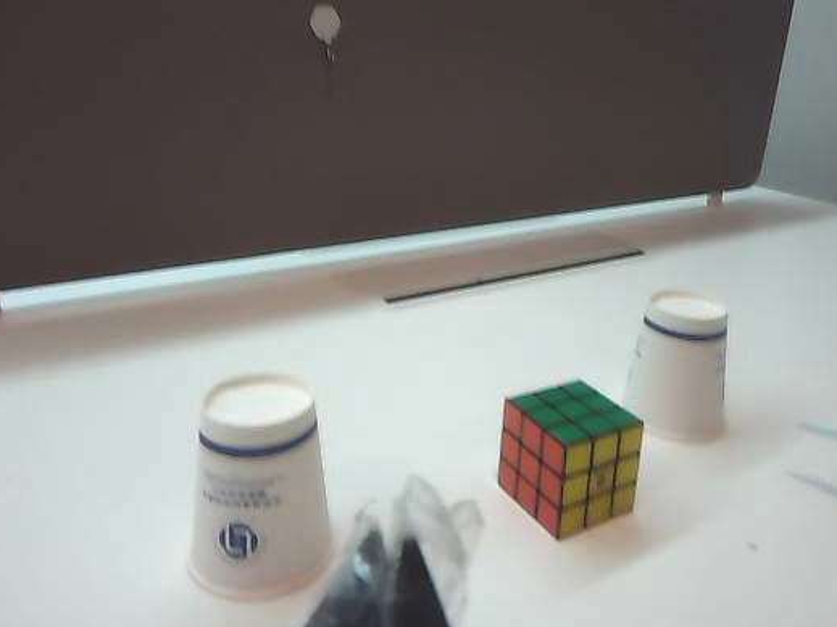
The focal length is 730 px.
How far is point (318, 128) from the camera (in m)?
0.73
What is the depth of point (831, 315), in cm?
73.6
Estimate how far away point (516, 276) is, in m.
0.80
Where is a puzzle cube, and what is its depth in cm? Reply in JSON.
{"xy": [571, 444], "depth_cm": 37.9}
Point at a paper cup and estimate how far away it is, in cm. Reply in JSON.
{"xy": [260, 500], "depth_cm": 33.2}
